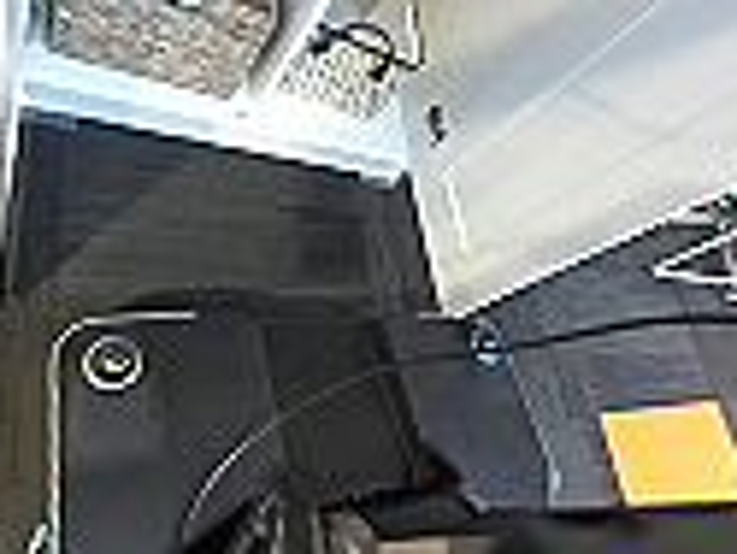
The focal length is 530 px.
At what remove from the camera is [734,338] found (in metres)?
1.907

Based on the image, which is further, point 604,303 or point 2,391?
point 604,303

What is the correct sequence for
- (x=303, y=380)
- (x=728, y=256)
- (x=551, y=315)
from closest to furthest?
(x=303, y=380), (x=551, y=315), (x=728, y=256)

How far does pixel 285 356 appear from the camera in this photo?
686 mm

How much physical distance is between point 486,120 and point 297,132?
36.9 cm

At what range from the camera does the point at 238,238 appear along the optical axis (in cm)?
98.8

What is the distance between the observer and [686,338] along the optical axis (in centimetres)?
172.9

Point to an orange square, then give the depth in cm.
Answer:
(675, 456), 145.2 cm

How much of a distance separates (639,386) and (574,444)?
0.358 m

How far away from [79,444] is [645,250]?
1.815 meters

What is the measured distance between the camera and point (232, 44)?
0.867m

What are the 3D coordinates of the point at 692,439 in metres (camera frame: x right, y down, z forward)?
(0.916, 0.460, 1.526)

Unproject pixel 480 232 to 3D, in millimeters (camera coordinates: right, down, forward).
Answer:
(218, -86, 1048)

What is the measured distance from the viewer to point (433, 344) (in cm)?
78.4

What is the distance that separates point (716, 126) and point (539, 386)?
2.422 feet

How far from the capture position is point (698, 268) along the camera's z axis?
1.980m

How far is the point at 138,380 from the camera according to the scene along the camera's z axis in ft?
1.725

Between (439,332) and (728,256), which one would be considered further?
(728,256)
